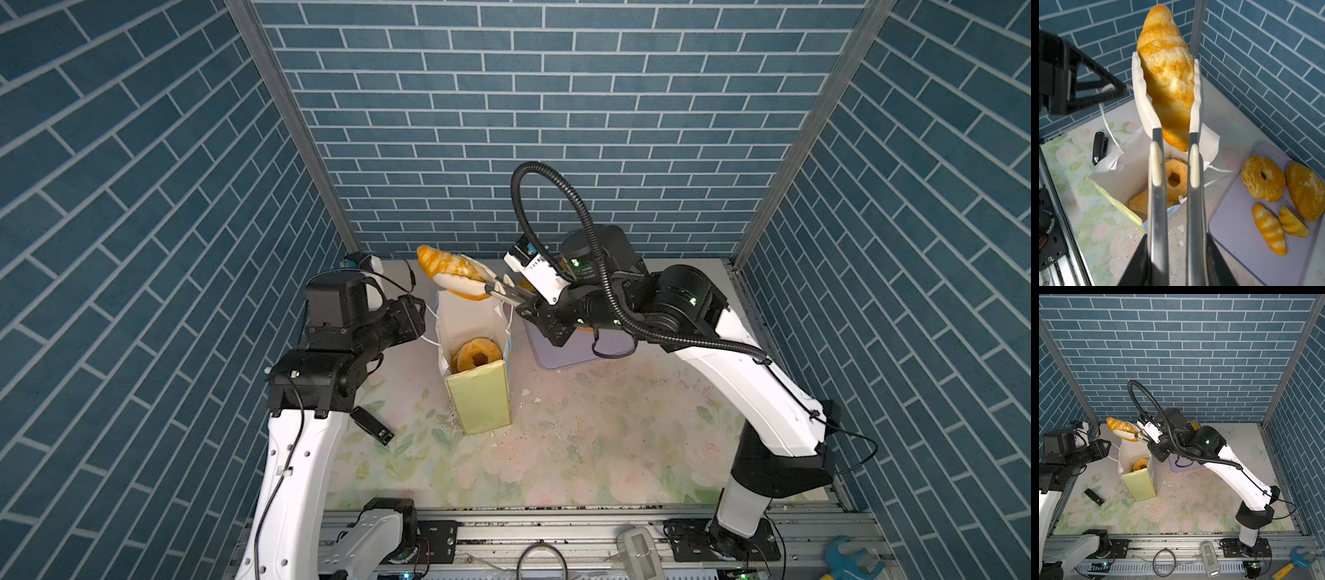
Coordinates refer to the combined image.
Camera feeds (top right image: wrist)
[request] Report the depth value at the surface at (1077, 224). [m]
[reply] 0.44 m
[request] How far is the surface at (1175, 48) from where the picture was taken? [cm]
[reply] 15 cm
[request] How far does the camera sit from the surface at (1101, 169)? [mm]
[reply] 254 mm
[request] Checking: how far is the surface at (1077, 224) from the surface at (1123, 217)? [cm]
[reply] 13 cm
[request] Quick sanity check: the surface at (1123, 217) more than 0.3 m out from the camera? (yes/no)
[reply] yes
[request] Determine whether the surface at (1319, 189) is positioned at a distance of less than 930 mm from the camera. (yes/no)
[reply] yes
